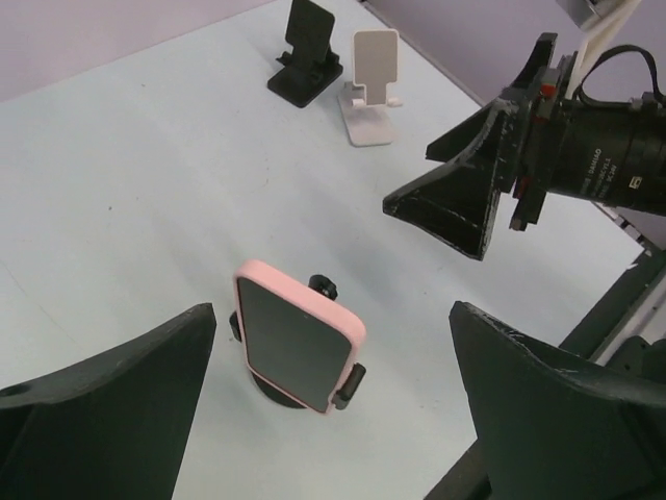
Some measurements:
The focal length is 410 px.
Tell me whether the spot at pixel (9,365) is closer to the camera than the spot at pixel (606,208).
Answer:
yes
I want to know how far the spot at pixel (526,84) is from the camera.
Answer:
29 centimeters
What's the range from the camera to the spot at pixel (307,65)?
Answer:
59 centimeters
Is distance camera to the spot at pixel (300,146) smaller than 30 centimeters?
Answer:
no
